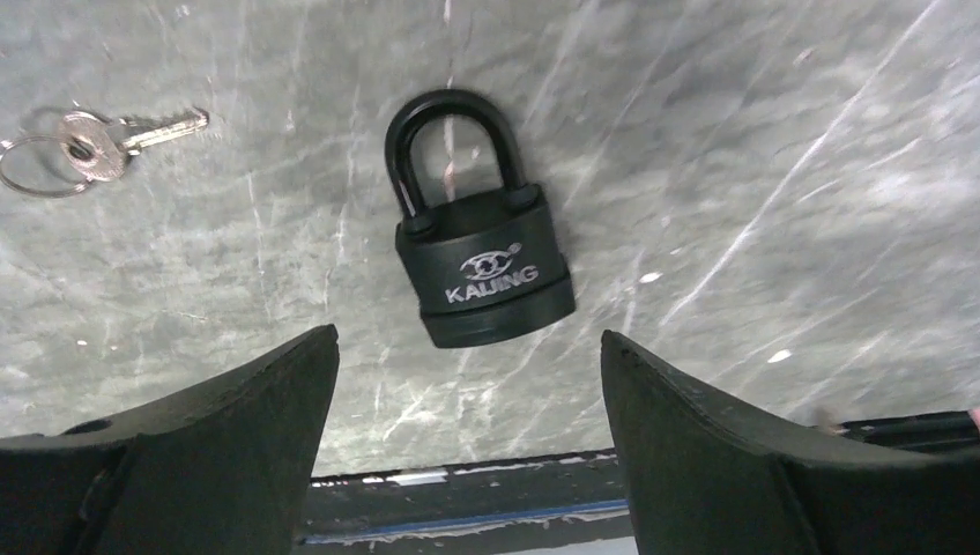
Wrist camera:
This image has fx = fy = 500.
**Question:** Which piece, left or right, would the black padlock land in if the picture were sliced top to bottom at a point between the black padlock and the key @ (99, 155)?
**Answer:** Right.

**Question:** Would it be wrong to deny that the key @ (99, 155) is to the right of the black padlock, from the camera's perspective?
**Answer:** No.

